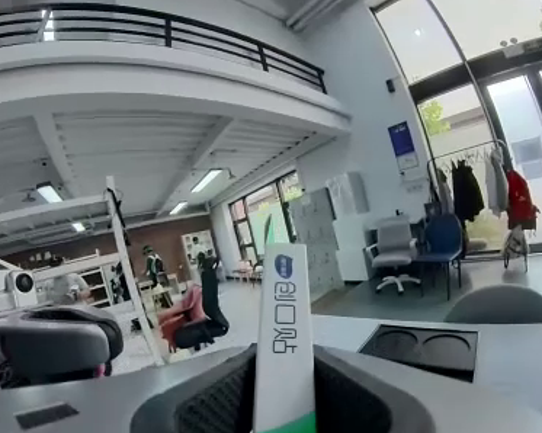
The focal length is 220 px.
depth at the spot at column 435, row 313 - 1.58 meters
the spot at column 212, row 160 vs the spot at column 272, row 99 depth delta - 1.30 meters
the spot at column 411, row 196 camera distance - 2.73 meters
the spot at column 259, row 138 depth (from camera) - 3.39 meters
